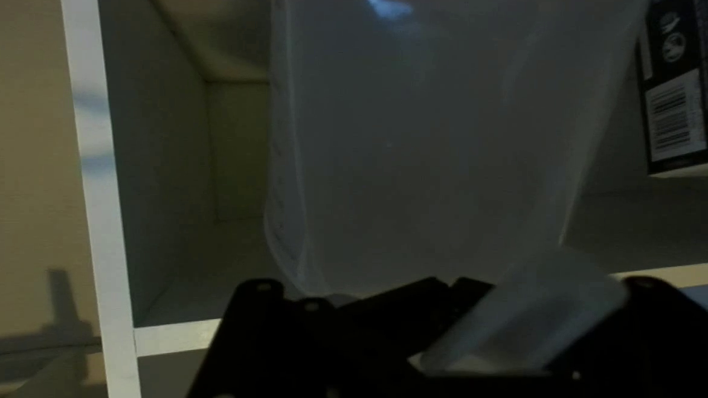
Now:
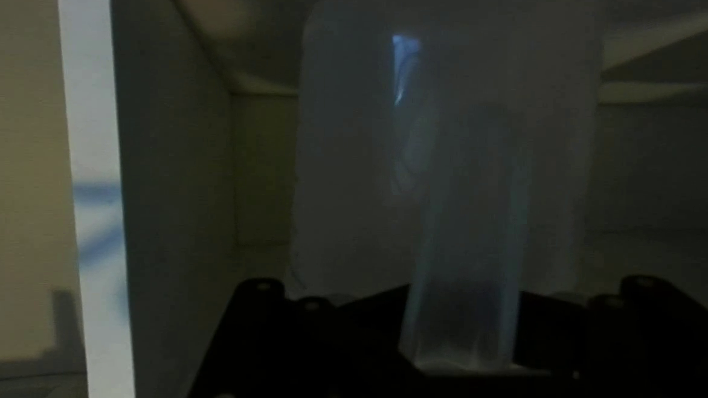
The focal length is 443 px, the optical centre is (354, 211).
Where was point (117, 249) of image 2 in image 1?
[109, 166]
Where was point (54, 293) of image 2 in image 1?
[51, 272]
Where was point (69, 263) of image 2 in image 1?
[63, 244]
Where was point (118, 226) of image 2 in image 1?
[109, 149]
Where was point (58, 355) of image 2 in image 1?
[55, 330]
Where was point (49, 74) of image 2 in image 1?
[38, 70]
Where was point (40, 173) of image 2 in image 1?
[34, 161]
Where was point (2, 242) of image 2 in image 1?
[0, 226]
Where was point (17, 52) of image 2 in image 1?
[9, 51]
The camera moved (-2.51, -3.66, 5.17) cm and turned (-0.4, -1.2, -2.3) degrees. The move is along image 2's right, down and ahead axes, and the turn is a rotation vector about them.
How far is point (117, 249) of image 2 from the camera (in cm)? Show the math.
Match in image 1: (109, 166)
Lens distortion: small
Without the rotation = (109, 166) rotated by (0.4, 1.2, 2.3) degrees = (123, 154)
Shift in y = 154 - 249 = -95 px
Pixels from centre = 154 - 211 = -57 px
Depth = (focal length × move down - pixels from centre × move ahead) / shift = (443 × (-3.66) - (-57) × 5.17) / (-95) = (-1621.38 - (-294.69)) / (-95) = -1326.69 / (-95) = 14.0 cm
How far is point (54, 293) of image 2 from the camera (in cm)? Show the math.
Match in image 1: (51, 272)
Lens distortion: small
Without the rotation = (51, 272) rotated by (0.4, 1.2, 2.3) degrees = (63, 256)
Shift in y = 256 - 293 = -37 px
Pixels from centre = 256 - 211 = 45 px
Depth = (focal length × move down - pixels from centre × move ahead) / shift = (443 × (-3.66) - 45 × 5.17) / (-37) = (-1621.38 - 232.65) / (-37) = -1854.03 / (-37) = 50.1 cm
